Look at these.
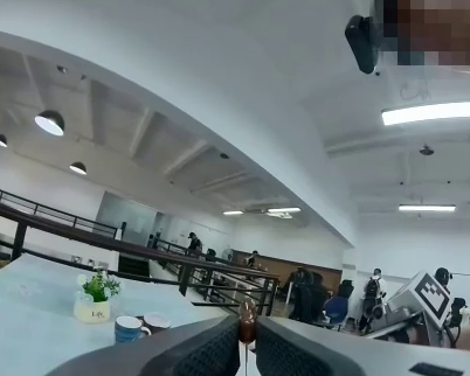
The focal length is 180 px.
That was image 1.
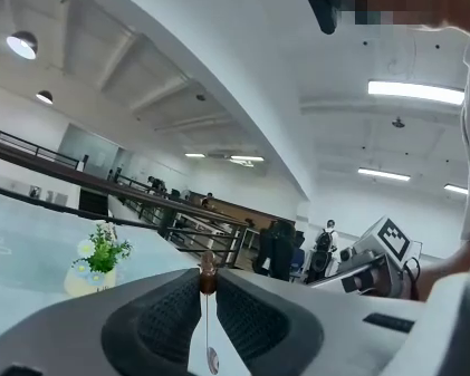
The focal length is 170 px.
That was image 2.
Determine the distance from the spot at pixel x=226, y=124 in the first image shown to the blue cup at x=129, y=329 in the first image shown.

185 cm

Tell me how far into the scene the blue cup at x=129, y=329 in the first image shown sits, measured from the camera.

34 cm

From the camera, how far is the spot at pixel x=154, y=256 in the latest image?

70 cm

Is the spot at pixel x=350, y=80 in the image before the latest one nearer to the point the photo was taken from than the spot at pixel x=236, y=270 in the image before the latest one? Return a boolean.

false

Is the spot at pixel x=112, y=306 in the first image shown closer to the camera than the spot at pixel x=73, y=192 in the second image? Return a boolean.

true

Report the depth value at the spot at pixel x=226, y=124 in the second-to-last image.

186 cm

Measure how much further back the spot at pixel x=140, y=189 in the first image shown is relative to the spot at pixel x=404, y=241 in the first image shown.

244 cm

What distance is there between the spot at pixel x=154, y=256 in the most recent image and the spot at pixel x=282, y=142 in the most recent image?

261 cm

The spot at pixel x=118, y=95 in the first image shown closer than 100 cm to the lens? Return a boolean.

false

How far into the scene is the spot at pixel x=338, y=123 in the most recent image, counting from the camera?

336 cm

